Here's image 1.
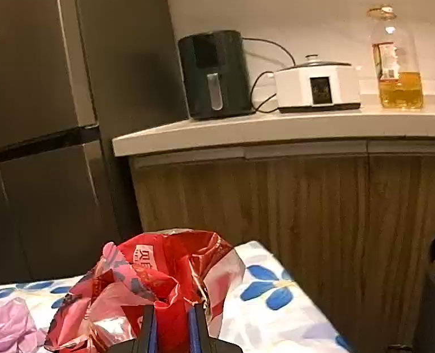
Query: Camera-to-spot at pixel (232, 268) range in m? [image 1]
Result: Maybe 0.156 meters.
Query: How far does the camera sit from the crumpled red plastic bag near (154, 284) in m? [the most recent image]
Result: 0.124 meters or so.
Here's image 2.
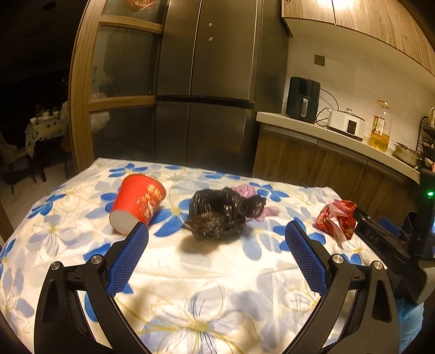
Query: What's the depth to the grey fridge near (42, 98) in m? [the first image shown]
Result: Roughly 0.789 meters.
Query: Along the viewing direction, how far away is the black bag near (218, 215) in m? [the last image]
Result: About 0.220 meters.
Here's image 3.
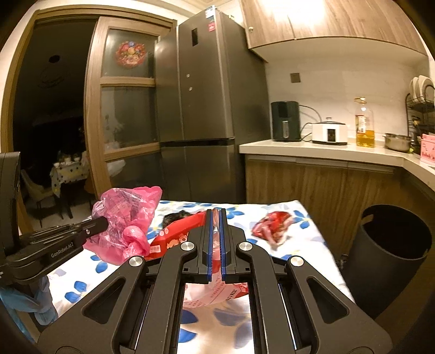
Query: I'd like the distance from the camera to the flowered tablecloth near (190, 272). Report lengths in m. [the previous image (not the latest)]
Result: I'd estimate 0.174 meters.
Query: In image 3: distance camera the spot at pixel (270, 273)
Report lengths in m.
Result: 0.062 meters or so.
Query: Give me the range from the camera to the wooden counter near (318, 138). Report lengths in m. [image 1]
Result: The wooden counter near (318, 138) sits about 0.760 meters away.
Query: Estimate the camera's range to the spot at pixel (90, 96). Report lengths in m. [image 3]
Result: That's 0.859 meters.
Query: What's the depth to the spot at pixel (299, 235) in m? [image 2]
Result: Looks like 0.089 meters.
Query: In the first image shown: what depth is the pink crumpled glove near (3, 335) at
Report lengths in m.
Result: Estimated at 0.262 meters.
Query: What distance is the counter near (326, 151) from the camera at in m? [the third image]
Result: Estimated at 0.682 meters.
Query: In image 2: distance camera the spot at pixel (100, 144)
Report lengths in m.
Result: That's 0.918 meters.
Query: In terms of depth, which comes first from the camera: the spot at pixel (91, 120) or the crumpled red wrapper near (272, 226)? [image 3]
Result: The closer one is the crumpled red wrapper near (272, 226).
